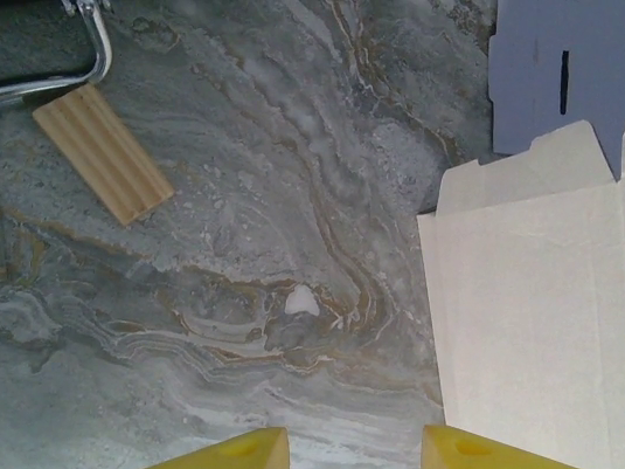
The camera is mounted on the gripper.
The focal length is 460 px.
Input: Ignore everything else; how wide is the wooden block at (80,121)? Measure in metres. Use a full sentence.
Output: Measured across, the wooden block at (80,121) comes to 0.029 m.
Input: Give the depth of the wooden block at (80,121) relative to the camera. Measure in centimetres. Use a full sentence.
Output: In this image, the depth of the wooden block at (80,121) is roughly 20.4 cm.
